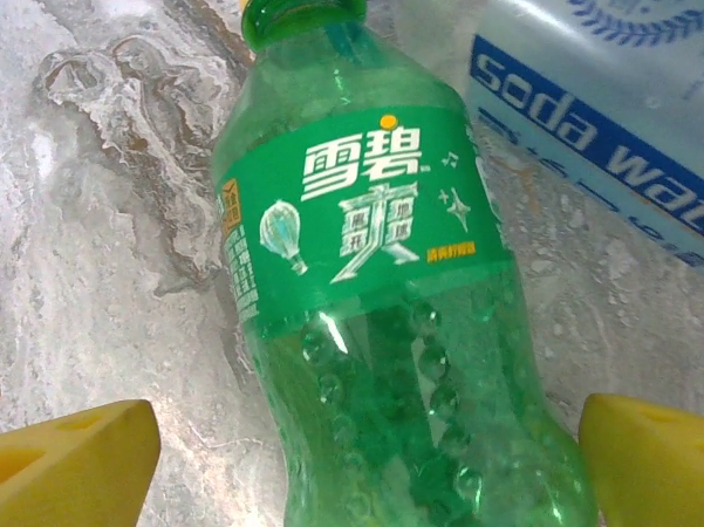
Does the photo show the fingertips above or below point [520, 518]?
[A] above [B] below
A
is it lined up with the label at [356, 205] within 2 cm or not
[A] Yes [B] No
B
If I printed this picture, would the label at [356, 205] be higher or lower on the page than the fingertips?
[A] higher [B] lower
A
